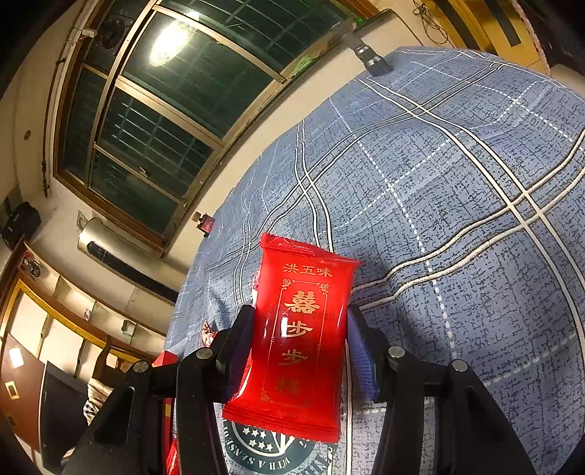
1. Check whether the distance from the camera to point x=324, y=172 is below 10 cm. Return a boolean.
False
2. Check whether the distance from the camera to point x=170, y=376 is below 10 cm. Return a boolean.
True
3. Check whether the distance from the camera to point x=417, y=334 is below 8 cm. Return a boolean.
False
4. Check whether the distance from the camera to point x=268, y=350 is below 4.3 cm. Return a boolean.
False
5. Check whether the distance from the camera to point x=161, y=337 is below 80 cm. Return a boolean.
False
